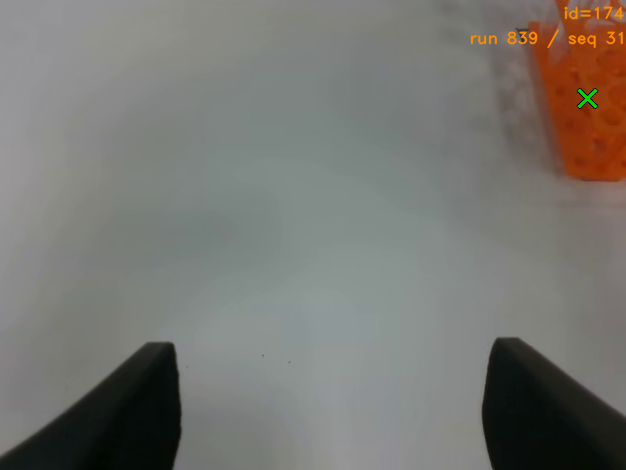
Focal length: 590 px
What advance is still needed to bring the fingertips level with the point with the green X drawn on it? 31.8 cm.
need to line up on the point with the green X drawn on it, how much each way 18.5 cm to the right, 0.2 cm up.
